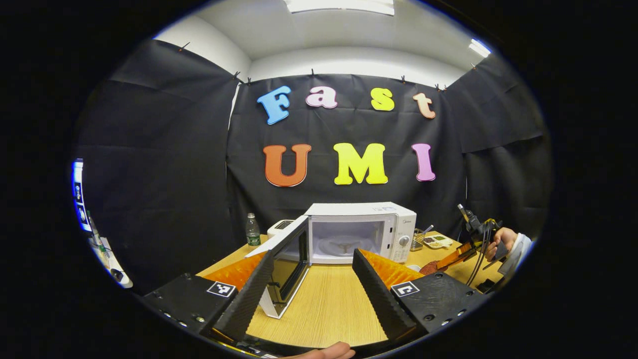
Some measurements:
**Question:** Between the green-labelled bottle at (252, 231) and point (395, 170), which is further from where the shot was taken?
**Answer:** point (395, 170)

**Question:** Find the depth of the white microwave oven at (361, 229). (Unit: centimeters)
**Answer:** 58

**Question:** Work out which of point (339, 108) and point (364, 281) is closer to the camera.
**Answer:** point (364, 281)

